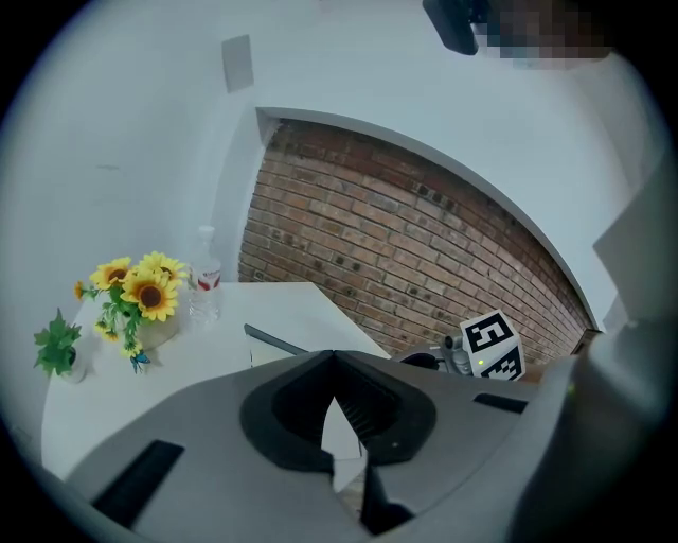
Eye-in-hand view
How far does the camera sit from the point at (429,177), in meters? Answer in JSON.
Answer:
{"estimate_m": 0.559}
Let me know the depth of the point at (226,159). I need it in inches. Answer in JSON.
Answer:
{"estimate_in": 18.3}
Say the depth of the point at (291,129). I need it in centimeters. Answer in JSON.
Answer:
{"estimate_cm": 57.7}
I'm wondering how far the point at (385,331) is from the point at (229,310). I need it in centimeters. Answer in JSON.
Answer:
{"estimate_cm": 69.0}
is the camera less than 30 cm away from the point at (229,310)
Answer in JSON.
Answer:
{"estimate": false}
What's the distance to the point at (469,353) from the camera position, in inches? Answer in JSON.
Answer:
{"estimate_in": 5.8}
